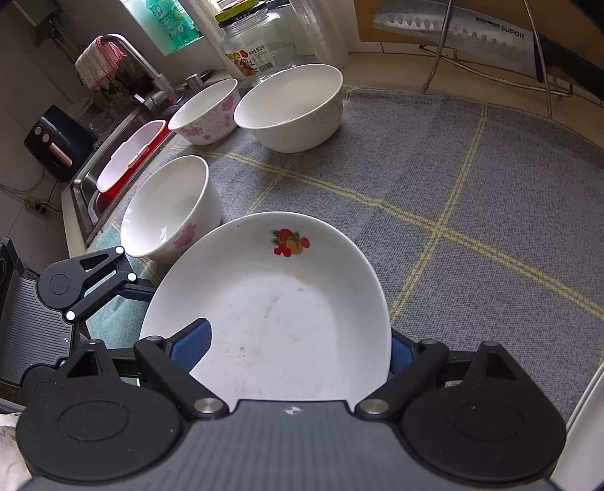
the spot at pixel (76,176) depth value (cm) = 78.7
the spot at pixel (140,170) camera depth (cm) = 43.0
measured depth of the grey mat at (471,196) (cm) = 16.9
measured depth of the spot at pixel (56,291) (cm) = 16.1
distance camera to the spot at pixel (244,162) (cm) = 28.8
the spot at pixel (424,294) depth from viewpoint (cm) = 15.5
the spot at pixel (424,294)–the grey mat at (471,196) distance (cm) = 8.4
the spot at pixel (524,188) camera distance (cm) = 15.1
